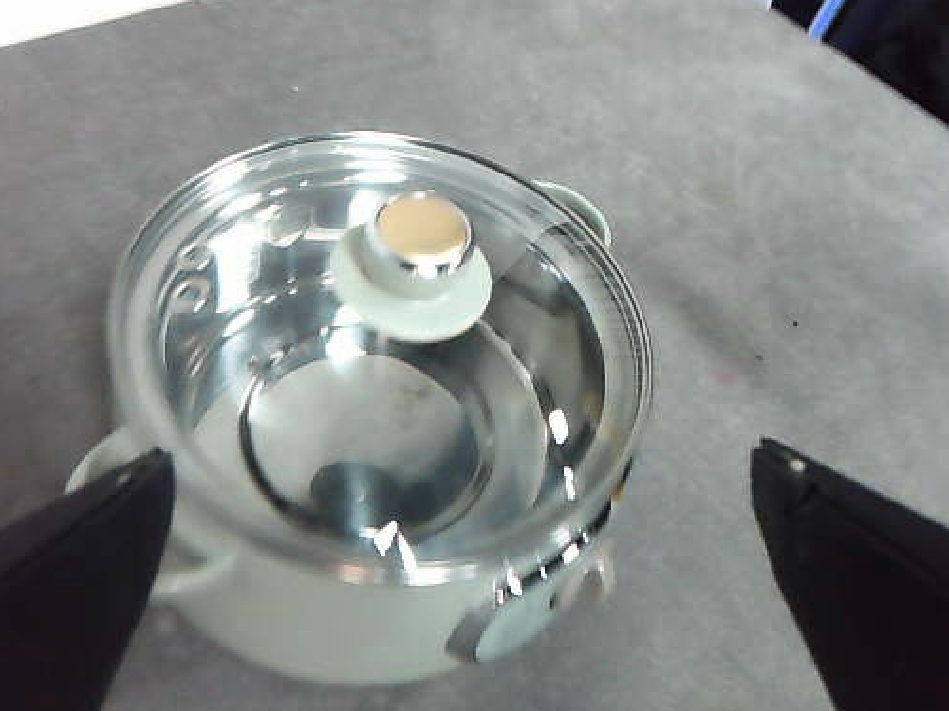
Q: how far is the lid in front of gripper along the direction its pointing
Answer in m. Answer in JSON.
A: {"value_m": 0.359}
Q: lateral delta fingertips to the lid
Answer in m. Answer in JSON. Count left as positive.
A: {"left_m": 0.048}
